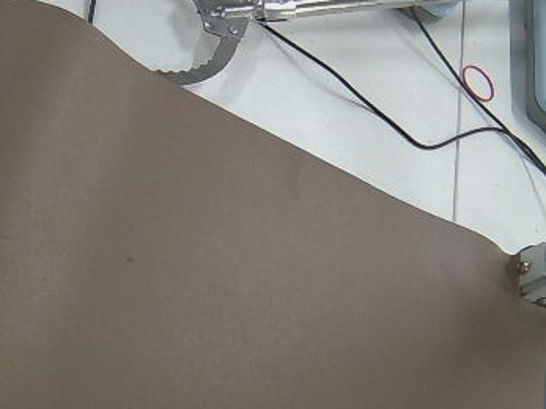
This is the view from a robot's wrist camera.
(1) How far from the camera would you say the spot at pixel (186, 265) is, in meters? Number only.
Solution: 0.368
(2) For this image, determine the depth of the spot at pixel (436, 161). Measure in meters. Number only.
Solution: 0.682
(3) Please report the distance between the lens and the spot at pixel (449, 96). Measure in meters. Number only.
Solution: 0.735
